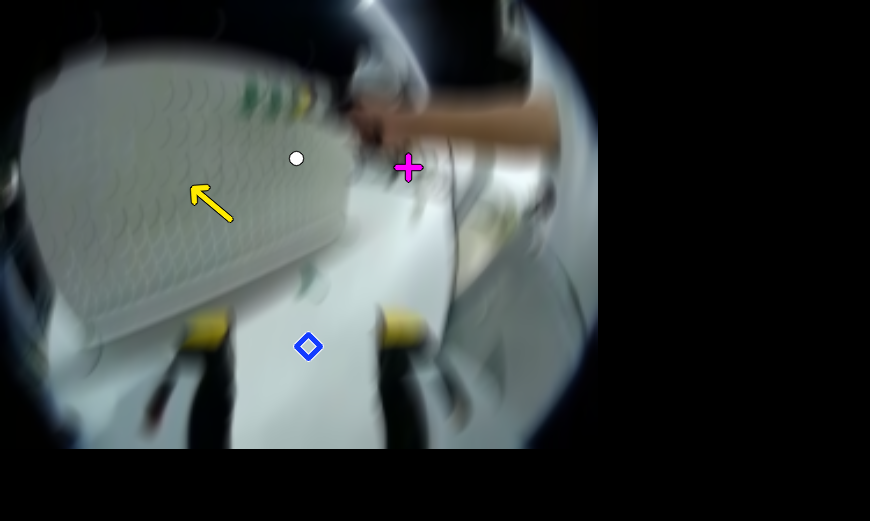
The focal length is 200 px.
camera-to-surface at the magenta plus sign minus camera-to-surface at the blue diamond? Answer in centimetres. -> Roughly 318.5 cm.
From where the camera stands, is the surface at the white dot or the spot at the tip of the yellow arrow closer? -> The spot at the tip of the yellow arrow is closer to the camera.
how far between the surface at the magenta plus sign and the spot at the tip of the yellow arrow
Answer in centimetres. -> Close to 407.5 cm.
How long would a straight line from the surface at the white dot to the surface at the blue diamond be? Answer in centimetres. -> Best guess: 33.2 cm.
